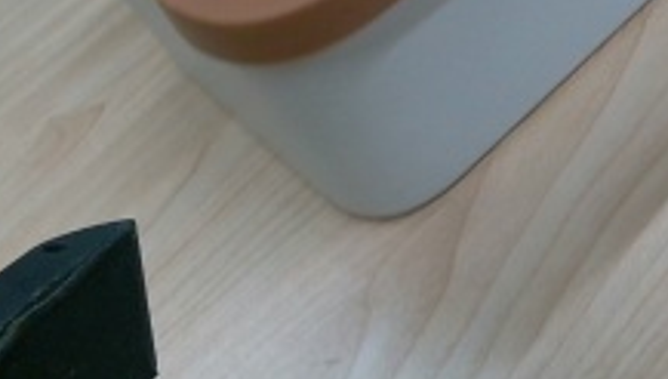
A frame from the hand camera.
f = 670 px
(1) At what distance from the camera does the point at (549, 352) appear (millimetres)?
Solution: 179 mm
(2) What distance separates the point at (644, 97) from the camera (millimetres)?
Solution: 212 mm
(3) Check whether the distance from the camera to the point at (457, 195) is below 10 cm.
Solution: no
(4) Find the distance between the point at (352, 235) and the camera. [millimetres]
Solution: 224 mm
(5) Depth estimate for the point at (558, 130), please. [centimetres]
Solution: 21.7 cm
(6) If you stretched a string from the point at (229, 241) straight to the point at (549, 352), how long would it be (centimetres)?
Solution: 11.8 cm
